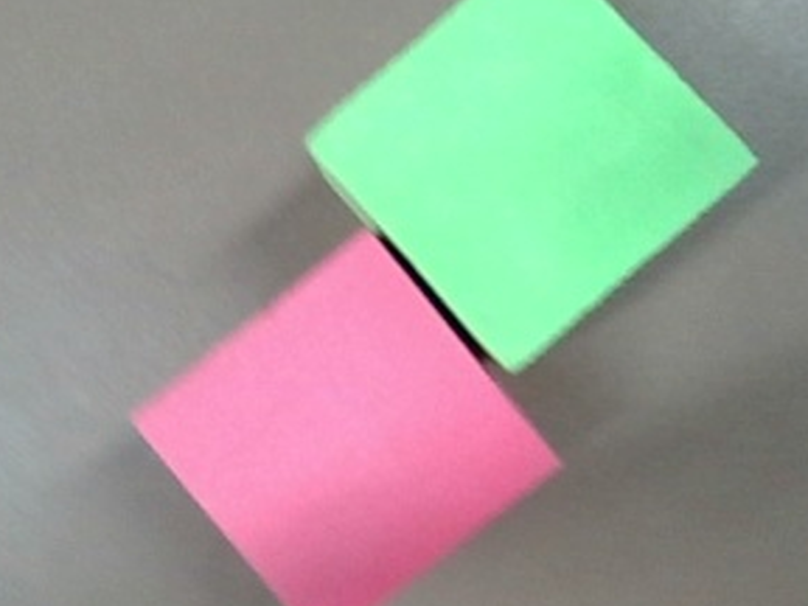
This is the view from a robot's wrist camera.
Is the green block near (531, 152) narrow enough to fit between the fingers when they open to 30 millimetres? True or false?
=> false
Is the pink block near (338, 433) too wide for fingers limited to a 76 millimetres opening? True or false?
=> false
Which horizontal direction in the frame leads the pink block near (338, 433) to the green block near (531, 152)?
=> right
Down or up in the picture: which way must the green block near (531, 152) go to end up at the pink block near (338, 433)?
=> down
